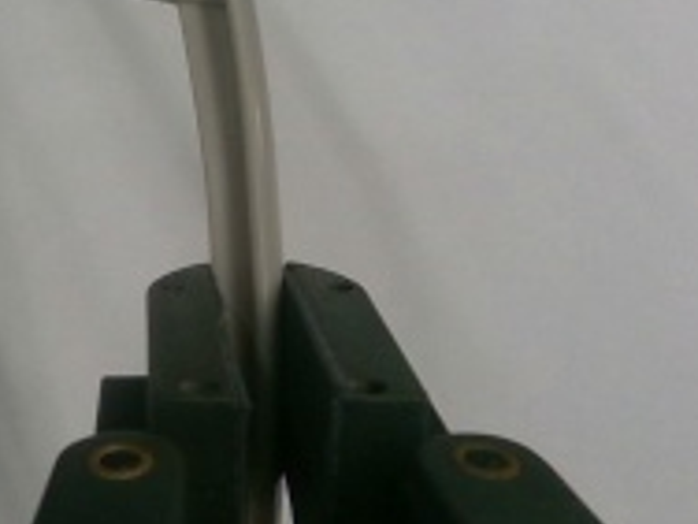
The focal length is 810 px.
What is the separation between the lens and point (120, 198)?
226 mm

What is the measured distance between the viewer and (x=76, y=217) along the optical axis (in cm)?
21.9

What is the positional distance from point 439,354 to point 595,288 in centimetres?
6.4

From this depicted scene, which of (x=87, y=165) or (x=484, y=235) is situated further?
(x=484, y=235)

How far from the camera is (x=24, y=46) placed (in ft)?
0.773

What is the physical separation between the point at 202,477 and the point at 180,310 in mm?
26

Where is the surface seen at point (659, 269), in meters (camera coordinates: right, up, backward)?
(0.098, -0.003, -0.292)

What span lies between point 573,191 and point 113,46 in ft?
0.525

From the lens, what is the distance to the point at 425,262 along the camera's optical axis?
0.845 feet

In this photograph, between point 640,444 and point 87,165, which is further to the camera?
point 640,444

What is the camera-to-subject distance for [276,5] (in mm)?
281

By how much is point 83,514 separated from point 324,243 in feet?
0.611

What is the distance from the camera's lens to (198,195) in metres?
0.237

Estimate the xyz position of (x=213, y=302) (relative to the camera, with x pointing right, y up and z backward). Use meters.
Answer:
(-0.017, -0.005, -0.101)

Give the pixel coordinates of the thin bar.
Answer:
(224,135)

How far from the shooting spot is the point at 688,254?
0.301 meters

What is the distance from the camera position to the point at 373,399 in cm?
8.0

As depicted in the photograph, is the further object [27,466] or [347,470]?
[27,466]
